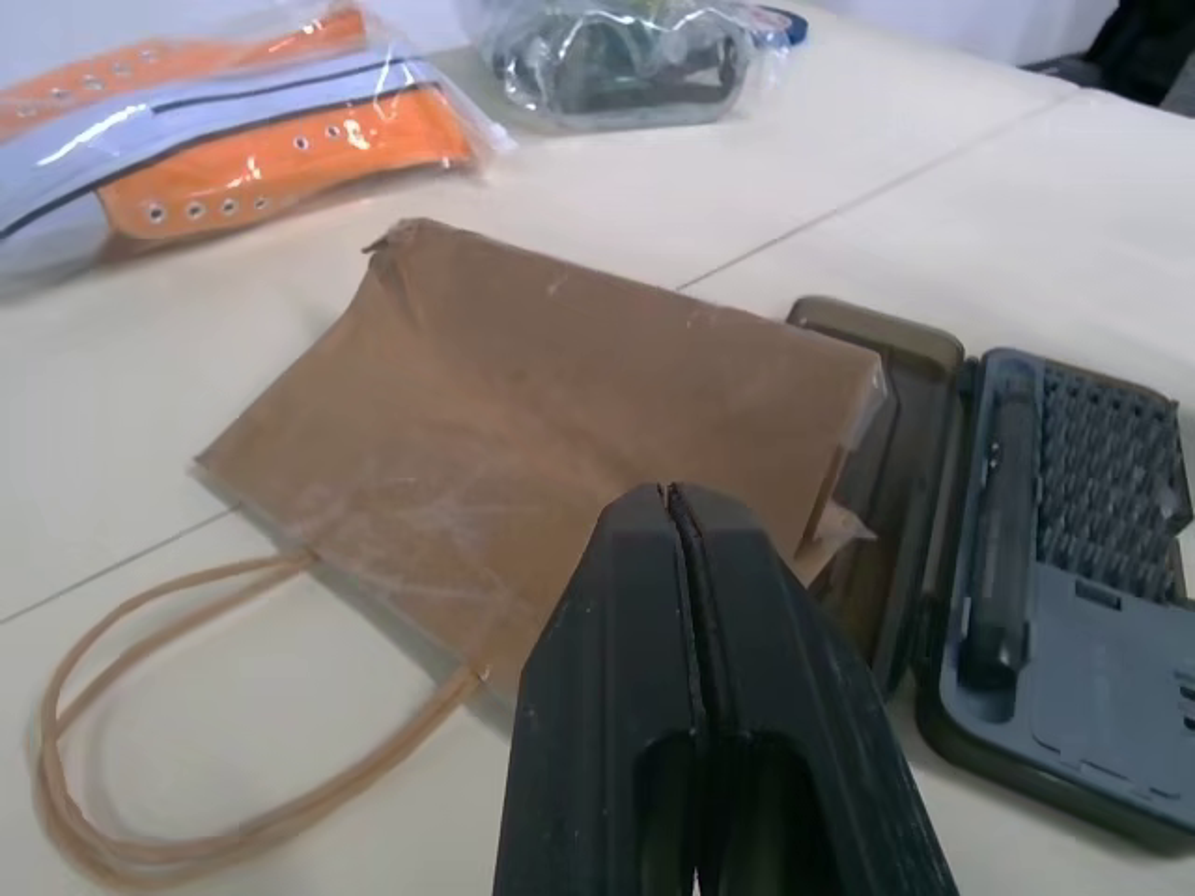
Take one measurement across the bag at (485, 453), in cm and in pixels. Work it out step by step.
Physical size ≈ 21.7 cm
Edges: (44, 698), (744, 311)
Apparent size = √((744 − 44)² + (698 − 311)²) = 800 px
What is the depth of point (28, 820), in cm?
17.2
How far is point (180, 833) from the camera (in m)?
0.17
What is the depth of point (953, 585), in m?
0.22
